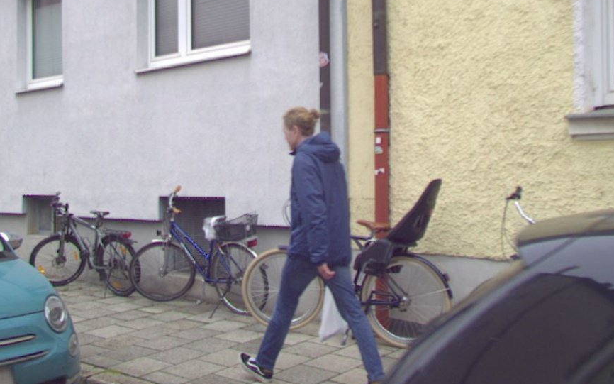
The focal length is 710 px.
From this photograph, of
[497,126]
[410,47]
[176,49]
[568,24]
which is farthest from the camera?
[176,49]

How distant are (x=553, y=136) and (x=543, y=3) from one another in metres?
0.92

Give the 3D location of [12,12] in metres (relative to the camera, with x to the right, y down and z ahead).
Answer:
(-4.03, -2.38, 9.30)

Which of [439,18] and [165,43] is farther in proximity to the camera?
[165,43]

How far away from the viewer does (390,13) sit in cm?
589

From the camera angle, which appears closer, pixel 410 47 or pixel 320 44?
pixel 410 47

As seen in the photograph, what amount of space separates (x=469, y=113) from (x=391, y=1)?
46.3 inches

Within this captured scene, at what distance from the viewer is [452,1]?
5568 millimetres

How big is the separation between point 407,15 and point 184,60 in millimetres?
2759

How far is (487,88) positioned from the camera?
5.40 m

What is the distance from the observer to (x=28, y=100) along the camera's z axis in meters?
9.09

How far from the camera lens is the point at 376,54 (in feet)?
19.2

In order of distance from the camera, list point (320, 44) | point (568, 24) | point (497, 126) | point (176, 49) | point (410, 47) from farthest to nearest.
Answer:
point (176, 49), point (320, 44), point (410, 47), point (497, 126), point (568, 24)

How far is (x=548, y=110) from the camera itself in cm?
515

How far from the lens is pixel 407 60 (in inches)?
229

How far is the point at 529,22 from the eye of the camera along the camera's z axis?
17.0ft

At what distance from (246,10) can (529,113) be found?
316cm

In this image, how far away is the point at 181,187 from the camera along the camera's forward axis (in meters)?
7.30

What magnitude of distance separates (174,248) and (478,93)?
11.0ft

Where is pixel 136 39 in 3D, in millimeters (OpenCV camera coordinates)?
(-1919, -1666, 7774)

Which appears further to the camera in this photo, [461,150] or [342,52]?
[342,52]

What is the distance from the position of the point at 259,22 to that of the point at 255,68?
1.39 ft

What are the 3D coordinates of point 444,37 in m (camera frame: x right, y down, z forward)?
(1.06, -1.17, 5.61)
